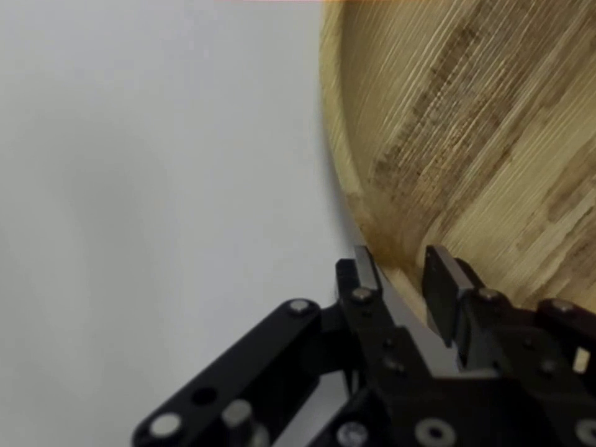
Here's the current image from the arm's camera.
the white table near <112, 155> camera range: 155 millimeters.
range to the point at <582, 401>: 74 millimeters.
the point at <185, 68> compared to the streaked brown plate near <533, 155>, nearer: The point at <185, 68>.
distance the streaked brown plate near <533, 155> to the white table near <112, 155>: 182 millimeters.
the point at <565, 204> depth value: 204 millimeters.
